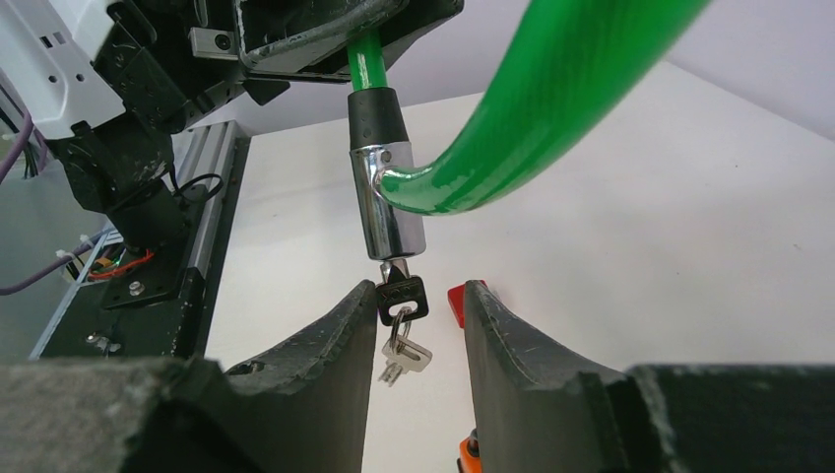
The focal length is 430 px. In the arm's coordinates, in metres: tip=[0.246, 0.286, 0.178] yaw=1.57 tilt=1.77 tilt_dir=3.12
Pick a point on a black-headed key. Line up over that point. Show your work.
Black-headed key: at (402, 299)
Spot straight below the gripper: (419, 288)
Offset right in the picture ≈ -0.005 m
Offset up in the picture ≈ -0.008 m
Picture right, in the arm's axes = (cos(yaw), sin(yaw)) = (cos(1.57), sin(1.57)) = (0.001, 1.000)
Picture up, in the arm's axes = (-sin(yaw), cos(yaw)) = (-1.000, 0.001)
Move = offset right × picture right + offset up × picture up = -0.005 × (0.001, 1.000) + (-0.008) × (-1.000, 0.001) = (0.008, -0.005) m
Goal = tip + move = (0.246, 0.286) + (0.008, -0.005) = (0.254, 0.281) m
Distance to move = √(0.008² + (-0.005)²) = 0.009 m
Lined up before moving (within 0.02 m)? 0.009 < 0.02, so yes
